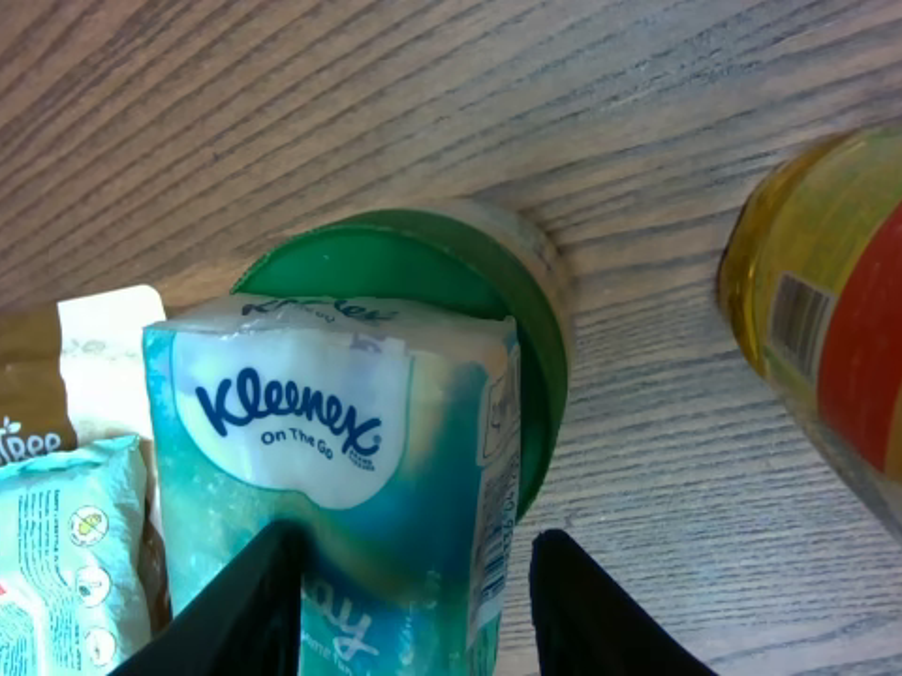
> When handing tools across in bottom-to-top image order, which of the yellow Vim bottle at (882,299) or the teal plastic Kleenex tissue pack at (339,423) passes over first?
the teal plastic Kleenex tissue pack
> After the yellow Vim bottle at (882,299) and the teal plastic Kleenex tissue pack at (339,423) trade places, the teal plastic Kleenex tissue pack at (339,423) ends up on which side of where it started in the image, right or left?
right
> In pixel coordinates with the origin at the top-left and y increasing downward, which has the smaller y value: the yellow Vim bottle at (882,299) or the teal plastic Kleenex tissue pack at (339,423)?
the yellow Vim bottle
> If the teal plastic Kleenex tissue pack at (339,423) had been mistakenly moved to exactly where the yellow Vim bottle at (882,299) is, which way would it need to go back in the image, right or left?
left
